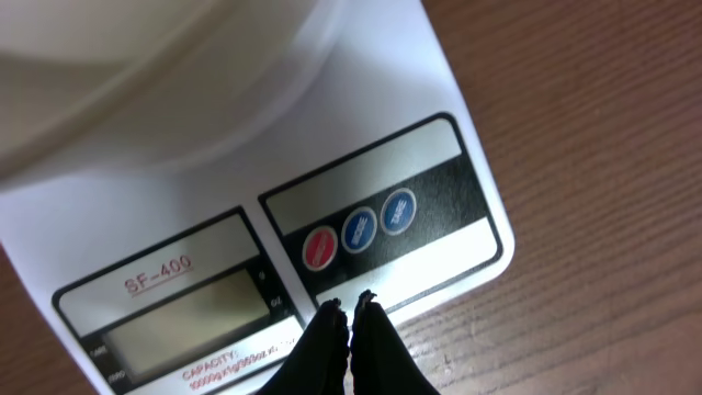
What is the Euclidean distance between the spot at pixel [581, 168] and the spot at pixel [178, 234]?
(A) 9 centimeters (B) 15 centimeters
(B) 15 centimeters
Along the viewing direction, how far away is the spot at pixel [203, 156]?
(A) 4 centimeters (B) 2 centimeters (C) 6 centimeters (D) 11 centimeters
(D) 11 centimeters
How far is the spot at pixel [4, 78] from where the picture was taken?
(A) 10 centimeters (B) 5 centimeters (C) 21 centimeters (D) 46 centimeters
(A) 10 centimeters
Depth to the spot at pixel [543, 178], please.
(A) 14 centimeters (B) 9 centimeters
(A) 14 centimeters
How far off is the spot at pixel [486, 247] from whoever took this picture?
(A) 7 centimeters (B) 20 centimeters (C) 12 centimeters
(C) 12 centimeters
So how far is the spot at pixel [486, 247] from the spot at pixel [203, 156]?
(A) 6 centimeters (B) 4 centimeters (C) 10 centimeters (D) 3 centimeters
(C) 10 centimeters
